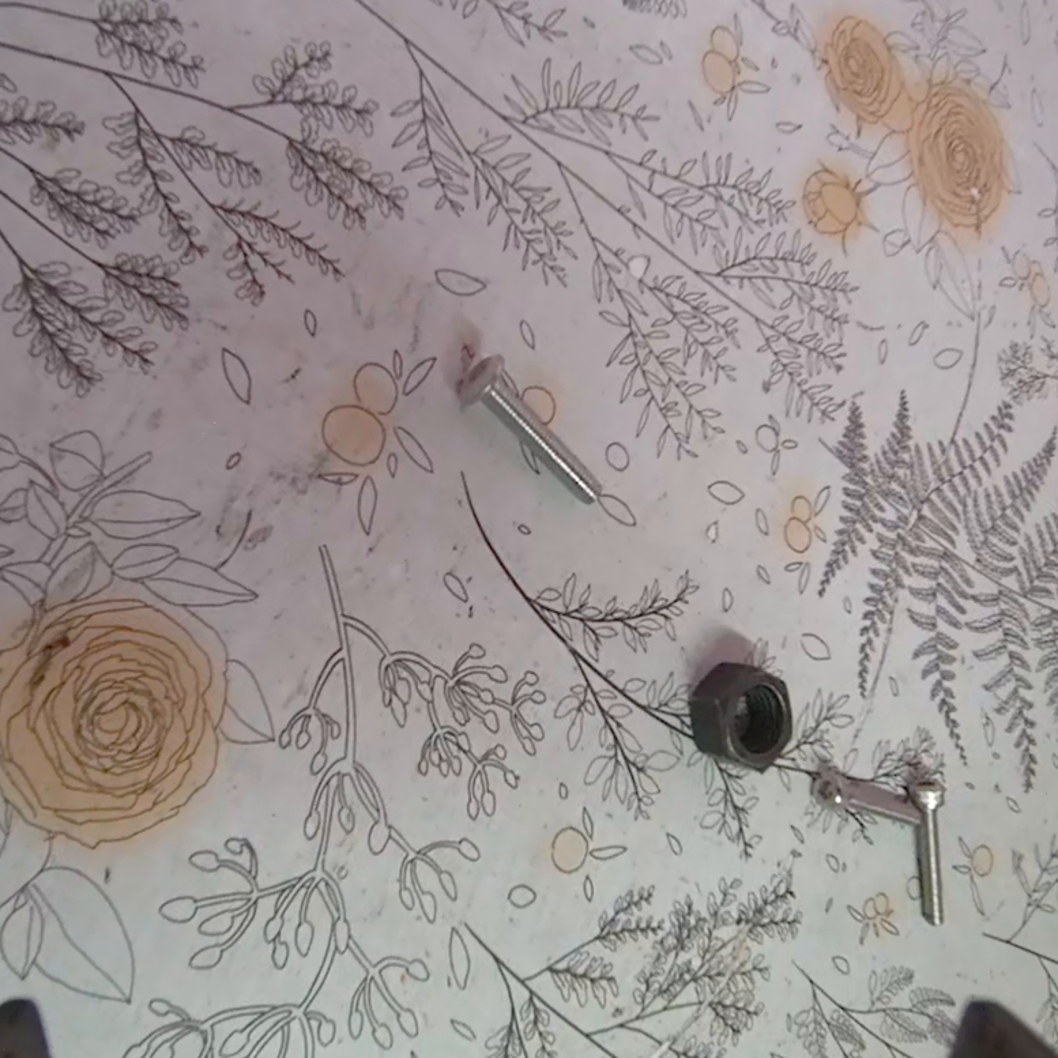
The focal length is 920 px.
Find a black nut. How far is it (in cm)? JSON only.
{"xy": [737, 706], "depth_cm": 20.3}
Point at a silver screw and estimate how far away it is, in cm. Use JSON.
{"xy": [482, 388], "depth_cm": 18.5}
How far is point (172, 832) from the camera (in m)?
0.16
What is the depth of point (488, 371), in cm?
18.7
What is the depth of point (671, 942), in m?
0.20
